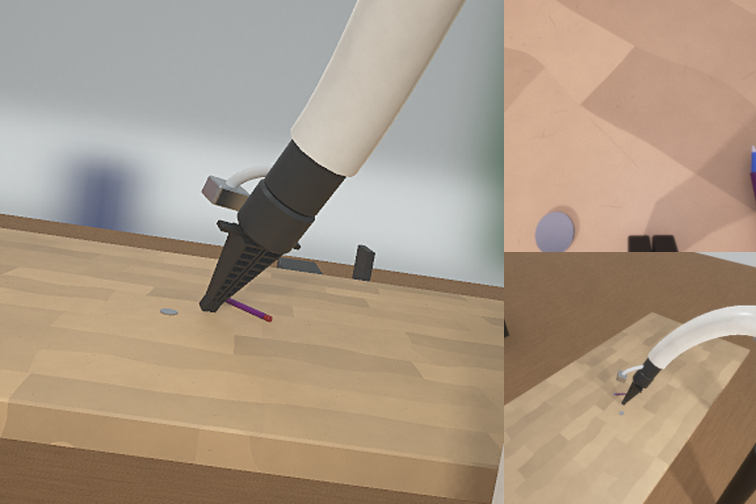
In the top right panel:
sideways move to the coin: Left: 4.6 cm
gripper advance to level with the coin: 1.1 cm
